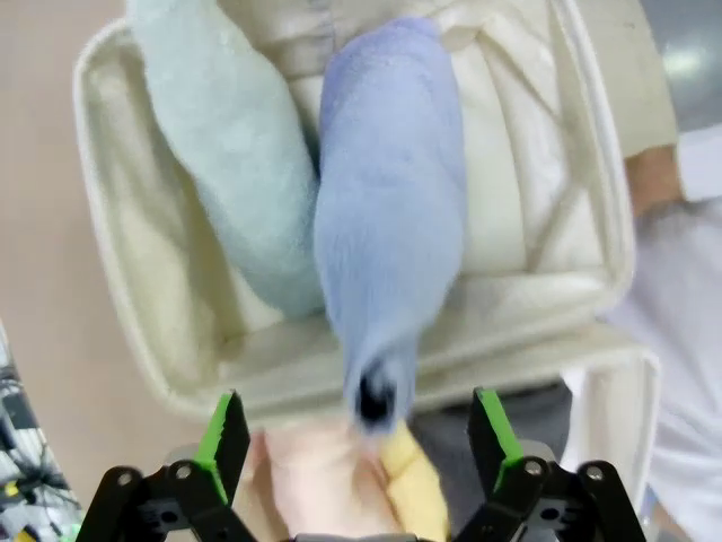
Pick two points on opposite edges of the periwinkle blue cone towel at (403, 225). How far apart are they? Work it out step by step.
Real span ~ 7.0 cm
Endpoints: (316, 221), (464, 229)
Span in pixels = sqrt((464 - 316)**2 + (229 - 221)**2) = 148 px
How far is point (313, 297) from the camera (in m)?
0.285
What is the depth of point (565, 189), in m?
0.263
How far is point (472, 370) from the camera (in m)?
0.201
